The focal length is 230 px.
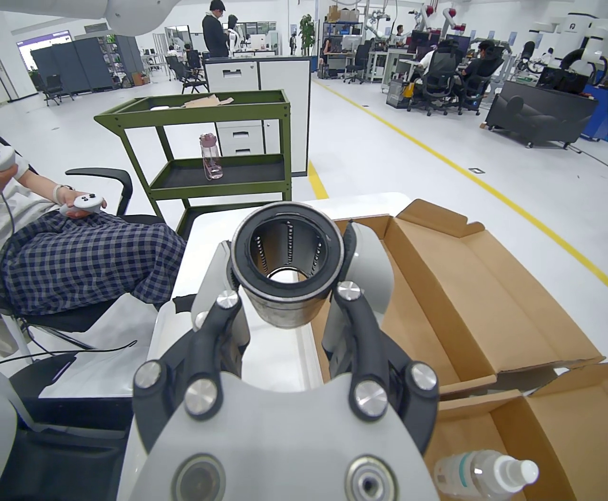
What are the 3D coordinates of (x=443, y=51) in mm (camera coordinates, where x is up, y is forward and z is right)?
(2783, 3052, 2157)

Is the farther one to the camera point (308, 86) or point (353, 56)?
point (353, 56)

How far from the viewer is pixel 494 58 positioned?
2940 mm

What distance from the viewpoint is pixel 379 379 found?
62 millimetres

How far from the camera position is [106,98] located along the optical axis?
14.782 feet

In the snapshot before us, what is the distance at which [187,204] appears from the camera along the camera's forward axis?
4.732ft

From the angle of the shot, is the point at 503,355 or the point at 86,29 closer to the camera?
the point at 503,355

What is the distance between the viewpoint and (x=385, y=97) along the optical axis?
4.451m

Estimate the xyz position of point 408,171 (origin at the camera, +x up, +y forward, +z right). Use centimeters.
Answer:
(66.4, 209.7, 106.0)

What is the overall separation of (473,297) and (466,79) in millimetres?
4616

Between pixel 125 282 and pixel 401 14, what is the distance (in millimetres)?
6882

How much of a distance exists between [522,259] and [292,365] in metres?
1.613

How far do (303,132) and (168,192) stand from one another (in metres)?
1.287

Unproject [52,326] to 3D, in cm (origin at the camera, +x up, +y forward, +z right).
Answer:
(-21.6, 53.3, -61.7)

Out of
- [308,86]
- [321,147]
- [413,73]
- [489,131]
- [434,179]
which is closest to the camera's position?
[308,86]

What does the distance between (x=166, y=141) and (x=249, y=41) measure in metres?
5.578

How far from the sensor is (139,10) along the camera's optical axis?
1.062ft

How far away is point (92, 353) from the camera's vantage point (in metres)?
0.591

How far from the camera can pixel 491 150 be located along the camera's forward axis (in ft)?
8.168

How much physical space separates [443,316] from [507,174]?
8.579 feet

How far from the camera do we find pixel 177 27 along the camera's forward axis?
4.939 metres

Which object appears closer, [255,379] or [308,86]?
[255,379]

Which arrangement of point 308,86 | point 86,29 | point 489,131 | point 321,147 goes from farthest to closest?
point 86,29
point 489,131
point 321,147
point 308,86
